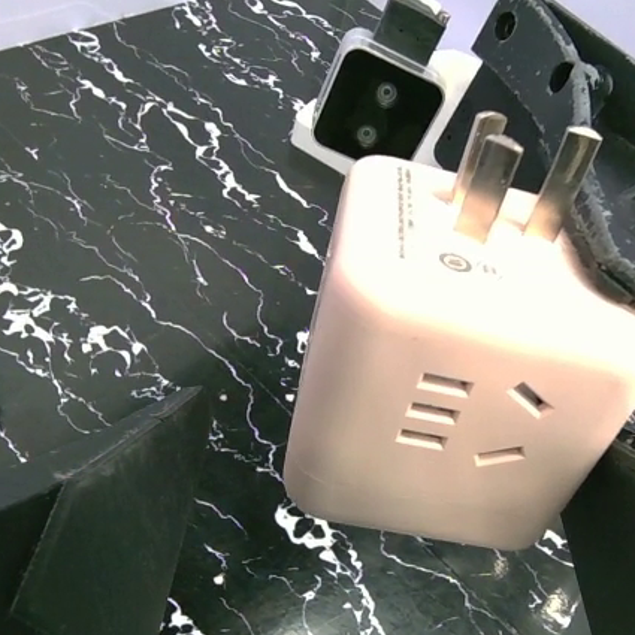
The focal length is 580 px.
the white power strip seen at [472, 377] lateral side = Right
